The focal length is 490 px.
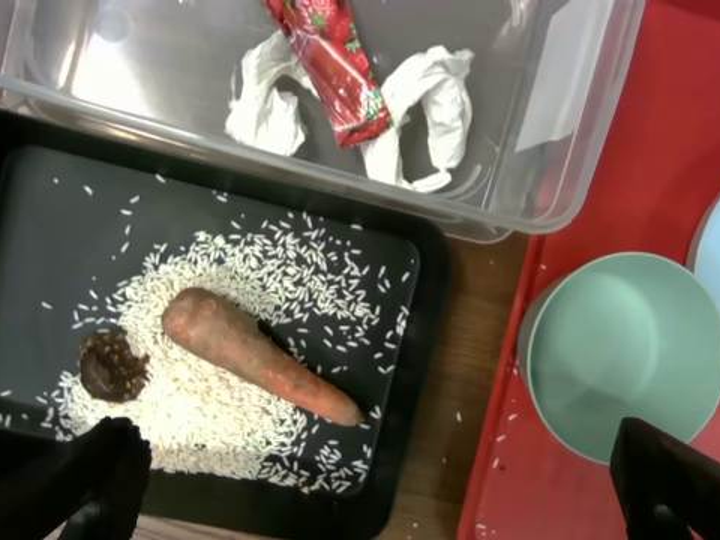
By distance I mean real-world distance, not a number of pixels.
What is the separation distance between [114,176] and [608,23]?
267mm

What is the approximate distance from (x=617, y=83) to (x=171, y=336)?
0.807ft

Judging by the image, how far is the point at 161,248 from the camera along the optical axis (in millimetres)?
289

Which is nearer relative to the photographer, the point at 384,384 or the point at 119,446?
the point at 119,446

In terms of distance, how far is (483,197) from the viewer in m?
0.297

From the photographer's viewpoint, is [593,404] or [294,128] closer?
[294,128]

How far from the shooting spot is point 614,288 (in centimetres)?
30.1

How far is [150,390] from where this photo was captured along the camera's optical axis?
11.24 inches

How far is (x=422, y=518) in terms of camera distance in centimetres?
30.6

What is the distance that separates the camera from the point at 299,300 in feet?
0.967

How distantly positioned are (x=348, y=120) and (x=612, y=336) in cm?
21.3

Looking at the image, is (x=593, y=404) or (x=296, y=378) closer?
(x=296, y=378)

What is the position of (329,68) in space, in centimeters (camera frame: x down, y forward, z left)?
(-10.9, 26.4, 1.6)

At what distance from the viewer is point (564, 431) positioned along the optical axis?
279mm

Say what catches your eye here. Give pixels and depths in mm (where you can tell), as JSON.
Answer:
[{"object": "orange carrot stick", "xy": [260, 353], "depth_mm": 268}, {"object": "clear tub", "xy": [558, 135]}, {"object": "red wrapper", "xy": [335, 68], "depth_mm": 264}]

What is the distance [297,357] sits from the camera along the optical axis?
0.970ft

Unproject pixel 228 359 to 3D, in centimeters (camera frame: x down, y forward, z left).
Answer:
(4.8, 26.4, 7.0)

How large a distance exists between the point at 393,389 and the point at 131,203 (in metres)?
0.190
